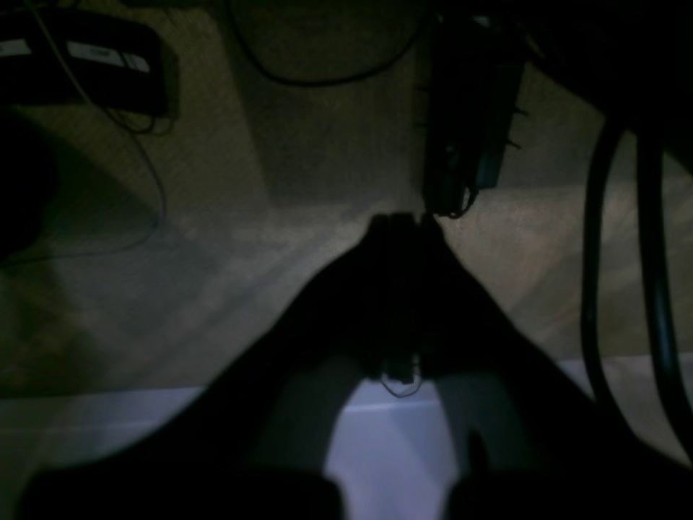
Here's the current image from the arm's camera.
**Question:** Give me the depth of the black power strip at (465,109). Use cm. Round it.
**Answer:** approximately 54 cm

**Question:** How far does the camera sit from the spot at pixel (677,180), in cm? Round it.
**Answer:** approximately 66 cm

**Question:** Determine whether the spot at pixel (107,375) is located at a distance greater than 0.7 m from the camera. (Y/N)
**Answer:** Y

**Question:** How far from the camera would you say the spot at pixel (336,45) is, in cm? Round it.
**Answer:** approximately 52 cm

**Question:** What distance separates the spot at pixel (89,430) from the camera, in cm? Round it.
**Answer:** approximately 111 cm

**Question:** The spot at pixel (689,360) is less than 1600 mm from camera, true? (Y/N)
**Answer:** Y

